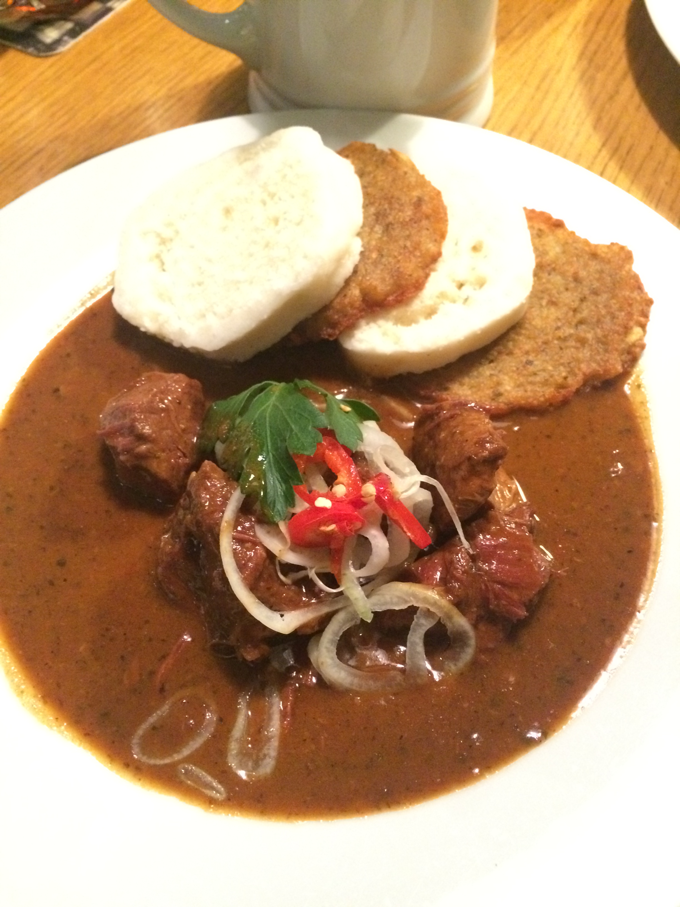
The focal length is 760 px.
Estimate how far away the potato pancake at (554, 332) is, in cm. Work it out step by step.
Edges: (607, 244), (499, 414)
Physical size ~ 6.6 cm
Size in the image = sqrt((607 - 499)**2 + (414 - 244)**2) = 201 px
Distance from the camera = focal length * physical size / size in the image = 760 * 6.6 / 201 = 25.0 cm
